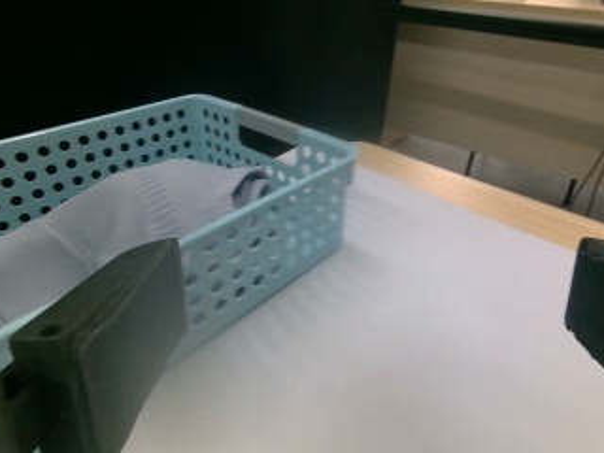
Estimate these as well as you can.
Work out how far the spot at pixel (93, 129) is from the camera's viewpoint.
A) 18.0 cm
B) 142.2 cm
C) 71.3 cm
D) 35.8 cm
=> D)
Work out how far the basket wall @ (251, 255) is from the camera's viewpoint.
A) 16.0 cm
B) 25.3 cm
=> B)
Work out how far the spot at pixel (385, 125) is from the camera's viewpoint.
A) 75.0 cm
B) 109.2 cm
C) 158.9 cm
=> C)
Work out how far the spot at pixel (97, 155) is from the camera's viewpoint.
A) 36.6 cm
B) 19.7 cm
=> A)
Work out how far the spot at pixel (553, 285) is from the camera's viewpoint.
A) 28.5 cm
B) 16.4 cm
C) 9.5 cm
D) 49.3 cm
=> A)
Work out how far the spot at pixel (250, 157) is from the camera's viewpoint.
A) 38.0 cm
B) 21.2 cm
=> A)
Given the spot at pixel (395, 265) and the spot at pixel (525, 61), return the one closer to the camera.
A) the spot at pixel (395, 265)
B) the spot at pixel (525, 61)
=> A)
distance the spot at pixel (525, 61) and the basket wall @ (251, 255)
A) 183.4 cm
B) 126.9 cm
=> B)
